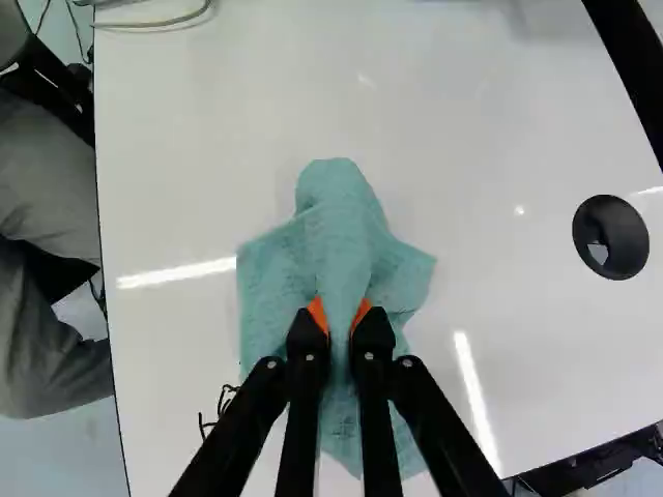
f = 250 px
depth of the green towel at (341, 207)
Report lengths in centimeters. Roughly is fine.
I'd say 16 centimeters.
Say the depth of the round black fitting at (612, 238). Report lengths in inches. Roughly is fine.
Estimated at 10 inches.
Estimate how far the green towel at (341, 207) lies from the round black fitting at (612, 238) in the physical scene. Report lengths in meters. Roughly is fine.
It's about 0.29 meters.
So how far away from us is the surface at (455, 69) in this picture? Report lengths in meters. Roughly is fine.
Depth: 0.27 meters.
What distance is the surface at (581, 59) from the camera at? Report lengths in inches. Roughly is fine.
Around 11 inches.
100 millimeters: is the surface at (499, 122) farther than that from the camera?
Yep.
